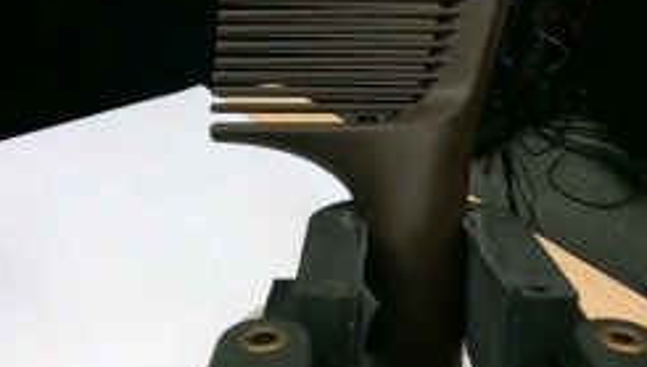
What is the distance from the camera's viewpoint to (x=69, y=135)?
20.84 inches

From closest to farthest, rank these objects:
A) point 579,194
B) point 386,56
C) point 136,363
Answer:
point 386,56 < point 136,363 < point 579,194

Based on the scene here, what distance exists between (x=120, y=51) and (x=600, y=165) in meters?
1.52

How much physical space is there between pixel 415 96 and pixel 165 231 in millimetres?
375

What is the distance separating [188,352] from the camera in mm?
335

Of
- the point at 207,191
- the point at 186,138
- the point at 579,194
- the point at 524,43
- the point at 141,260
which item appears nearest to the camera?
the point at 141,260

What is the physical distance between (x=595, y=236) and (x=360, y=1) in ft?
5.23

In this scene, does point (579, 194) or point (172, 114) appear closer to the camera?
point (172, 114)

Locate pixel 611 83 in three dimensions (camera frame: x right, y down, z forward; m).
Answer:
(0.918, -0.320, 1.783)

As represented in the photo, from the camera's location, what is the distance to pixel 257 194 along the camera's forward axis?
1.531ft

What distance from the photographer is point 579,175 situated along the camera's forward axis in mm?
1719

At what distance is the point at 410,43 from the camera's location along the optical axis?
76 millimetres

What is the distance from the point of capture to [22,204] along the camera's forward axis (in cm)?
44.6

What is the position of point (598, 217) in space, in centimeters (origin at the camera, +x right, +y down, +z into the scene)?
(77.0, 9.6, 155.0)

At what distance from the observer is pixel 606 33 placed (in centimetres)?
178.4

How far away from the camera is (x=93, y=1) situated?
74.1 centimetres

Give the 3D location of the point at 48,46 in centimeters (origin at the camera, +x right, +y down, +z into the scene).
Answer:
(-32.9, -16.5, 72.5)

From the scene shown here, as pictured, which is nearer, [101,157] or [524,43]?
[101,157]

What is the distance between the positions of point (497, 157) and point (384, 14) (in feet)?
6.10

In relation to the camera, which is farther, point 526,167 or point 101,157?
point 526,167

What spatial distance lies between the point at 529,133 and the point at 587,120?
25.9cm

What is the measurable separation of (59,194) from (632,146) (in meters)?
1.69

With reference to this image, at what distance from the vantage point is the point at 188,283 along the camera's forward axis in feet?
1.25
